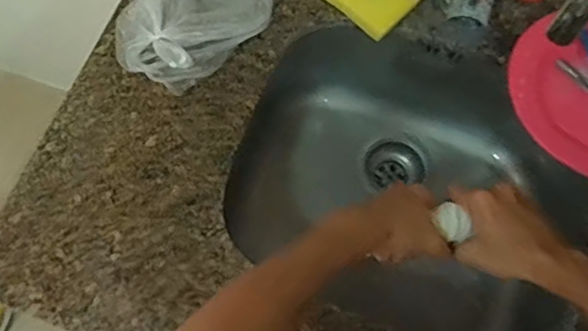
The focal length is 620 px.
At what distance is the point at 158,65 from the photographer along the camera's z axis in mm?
680

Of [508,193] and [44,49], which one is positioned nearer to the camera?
[508,193]

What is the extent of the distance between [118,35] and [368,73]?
0.359 m

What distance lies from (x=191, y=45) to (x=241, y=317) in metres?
0.337

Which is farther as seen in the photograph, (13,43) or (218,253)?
(13,43)

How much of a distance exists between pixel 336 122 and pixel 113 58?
1.163ft

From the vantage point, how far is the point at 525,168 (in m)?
0.863

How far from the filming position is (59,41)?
147.5 cm

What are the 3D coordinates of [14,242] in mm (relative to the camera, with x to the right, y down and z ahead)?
(-280, 77, 613)

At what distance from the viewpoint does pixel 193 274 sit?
614 mm

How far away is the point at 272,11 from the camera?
0.732 m

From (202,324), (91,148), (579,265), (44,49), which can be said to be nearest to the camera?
(202,324)

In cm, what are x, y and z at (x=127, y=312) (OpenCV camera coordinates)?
(-16.0, 14.0, 59.7)

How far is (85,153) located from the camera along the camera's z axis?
2.145 ft

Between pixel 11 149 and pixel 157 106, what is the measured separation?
1.038m

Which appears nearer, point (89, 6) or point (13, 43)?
point (89, 6)

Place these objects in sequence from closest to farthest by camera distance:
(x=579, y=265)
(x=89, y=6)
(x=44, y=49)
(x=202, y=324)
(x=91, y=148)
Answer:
(x=202, y=324), (x=579, y=265), (x=91, y=148), (x=89, y=6), (x=44, y=49)

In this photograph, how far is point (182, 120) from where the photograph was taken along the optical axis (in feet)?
2.224

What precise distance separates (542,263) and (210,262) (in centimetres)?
31.2

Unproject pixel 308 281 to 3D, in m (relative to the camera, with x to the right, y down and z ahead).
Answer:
(0.011, 0.089, 0.492)

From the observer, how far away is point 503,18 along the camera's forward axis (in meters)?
0.750

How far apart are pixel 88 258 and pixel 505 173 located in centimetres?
57.1

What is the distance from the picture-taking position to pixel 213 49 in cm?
67.9
